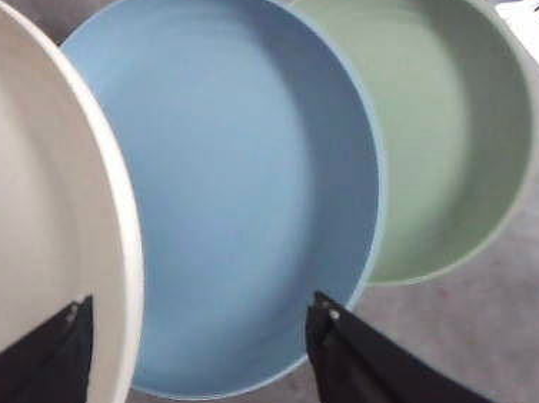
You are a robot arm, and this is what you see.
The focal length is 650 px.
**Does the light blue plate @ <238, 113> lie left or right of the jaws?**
right

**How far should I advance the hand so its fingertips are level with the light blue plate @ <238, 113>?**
209 mm

